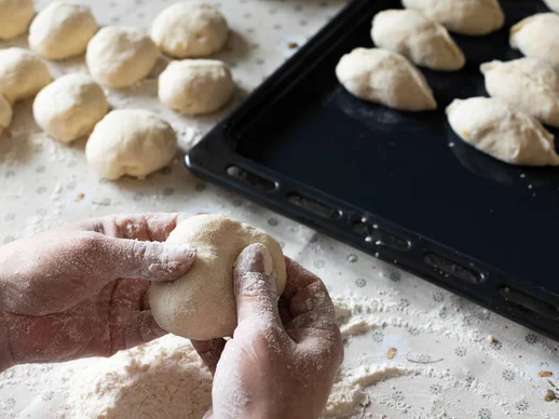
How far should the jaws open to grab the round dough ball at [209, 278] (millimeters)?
72
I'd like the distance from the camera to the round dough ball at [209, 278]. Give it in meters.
0.538
